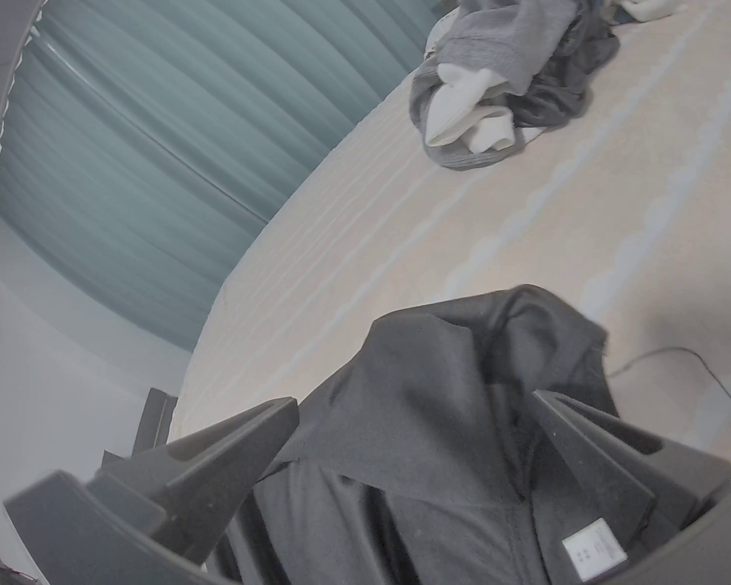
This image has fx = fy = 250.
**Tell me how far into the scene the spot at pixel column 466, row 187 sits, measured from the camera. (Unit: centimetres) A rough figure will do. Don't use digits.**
twenty-one centimetres

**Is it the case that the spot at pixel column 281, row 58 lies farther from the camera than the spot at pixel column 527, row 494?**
yes

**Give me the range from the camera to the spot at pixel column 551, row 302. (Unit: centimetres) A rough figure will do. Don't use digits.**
eleven centimetres

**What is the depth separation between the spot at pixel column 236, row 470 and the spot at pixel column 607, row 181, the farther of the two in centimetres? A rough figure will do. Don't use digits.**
four centimetres

